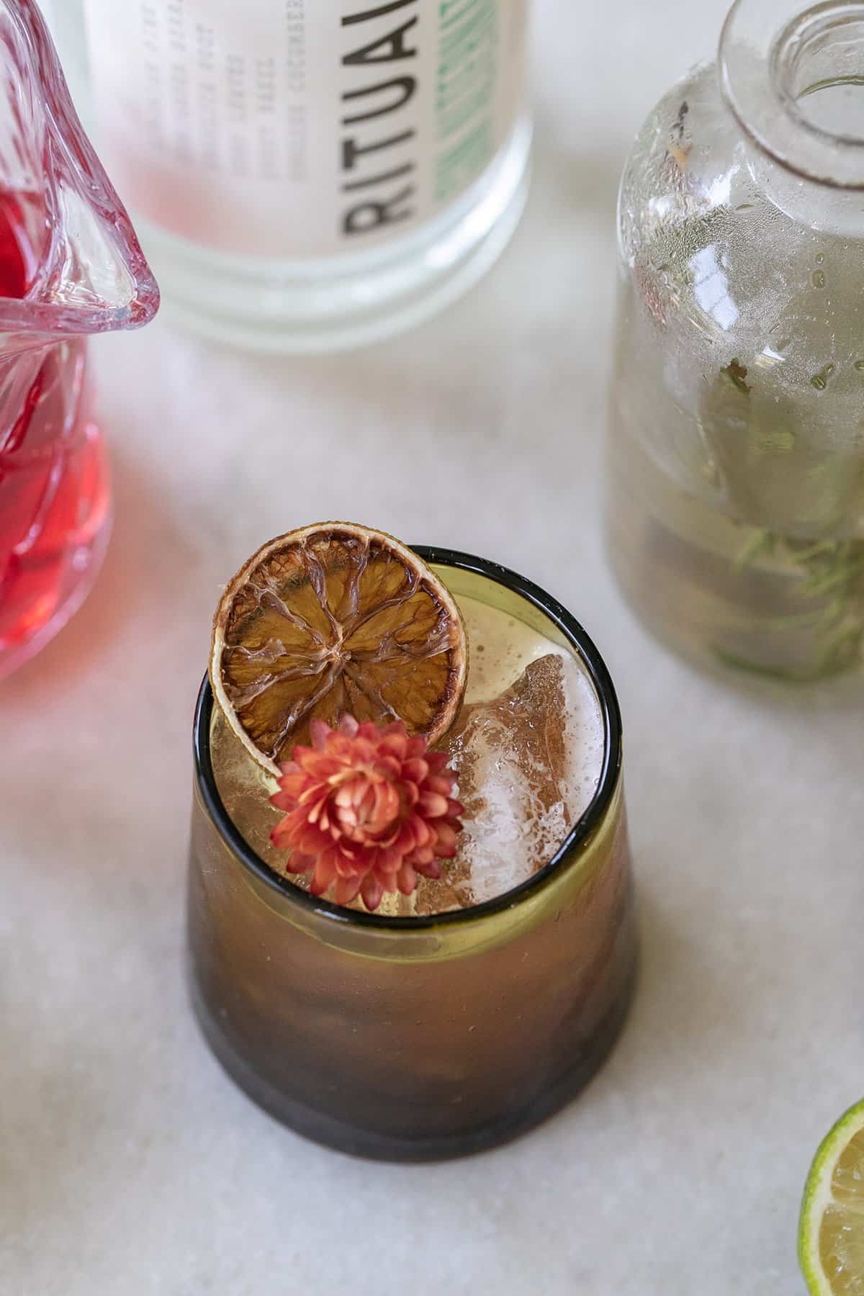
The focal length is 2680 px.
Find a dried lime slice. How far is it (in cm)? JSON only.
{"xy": [335, 639], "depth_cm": 48.4}
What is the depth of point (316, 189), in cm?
58.0
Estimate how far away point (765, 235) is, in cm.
50.8
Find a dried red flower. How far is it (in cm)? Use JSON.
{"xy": [367, 811], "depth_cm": 44.5}
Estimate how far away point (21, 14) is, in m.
0.526
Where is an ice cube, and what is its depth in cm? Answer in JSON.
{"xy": [517, 783], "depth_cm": 49.4}
